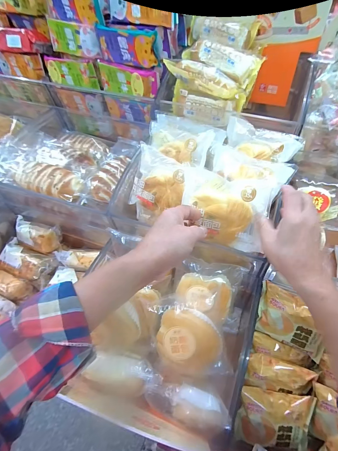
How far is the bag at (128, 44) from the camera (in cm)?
47.8
